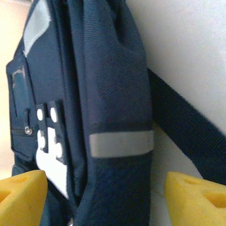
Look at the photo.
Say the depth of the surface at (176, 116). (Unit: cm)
Roughly 11.5 centimeters from the viewpoint.
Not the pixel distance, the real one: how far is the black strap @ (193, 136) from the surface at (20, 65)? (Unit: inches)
It's about 9.6 inches.
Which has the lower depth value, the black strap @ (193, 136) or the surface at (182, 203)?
the surface at (182, 203)
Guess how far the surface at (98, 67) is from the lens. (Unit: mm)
Somewhere near 87 millimeters.
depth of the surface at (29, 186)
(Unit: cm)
Maybe 7.2 centimeters.
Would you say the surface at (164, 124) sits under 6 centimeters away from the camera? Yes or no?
No.
